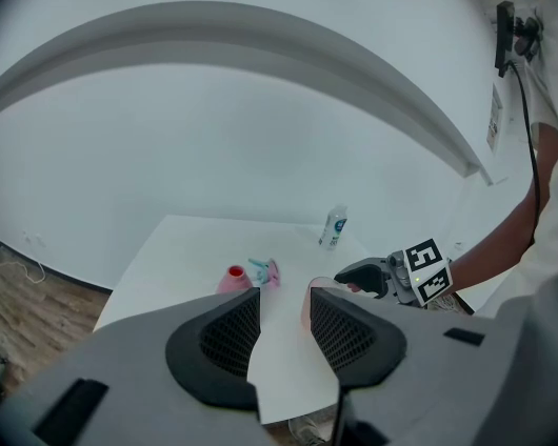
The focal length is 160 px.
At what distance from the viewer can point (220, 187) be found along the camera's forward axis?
60.6 cm

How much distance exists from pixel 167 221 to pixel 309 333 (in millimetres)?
580

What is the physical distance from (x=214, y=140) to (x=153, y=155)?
10.00 inches

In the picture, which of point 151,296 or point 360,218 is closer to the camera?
point 151,296

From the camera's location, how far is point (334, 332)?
79 mm

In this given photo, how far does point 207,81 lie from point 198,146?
242 millimetres

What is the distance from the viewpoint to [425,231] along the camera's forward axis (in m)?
1.03

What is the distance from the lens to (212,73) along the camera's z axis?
0.40 meters

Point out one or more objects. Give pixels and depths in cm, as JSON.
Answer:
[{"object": "container", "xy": [231, 280], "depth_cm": 21.8}]

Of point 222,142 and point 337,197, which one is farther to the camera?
point 337,197

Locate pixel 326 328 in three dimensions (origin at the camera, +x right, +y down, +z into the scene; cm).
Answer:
(2.9, 6.6, 8.7)

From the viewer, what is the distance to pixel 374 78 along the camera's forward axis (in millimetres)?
455

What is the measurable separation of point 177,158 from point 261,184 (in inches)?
13.65

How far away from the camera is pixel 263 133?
53.7 cm

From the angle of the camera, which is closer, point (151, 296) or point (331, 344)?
point (331, 344)

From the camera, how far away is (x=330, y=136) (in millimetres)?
579

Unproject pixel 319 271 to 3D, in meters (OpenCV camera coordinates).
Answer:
(0.121, 0.150, 0.463)

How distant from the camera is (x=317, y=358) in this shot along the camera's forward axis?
0.25m
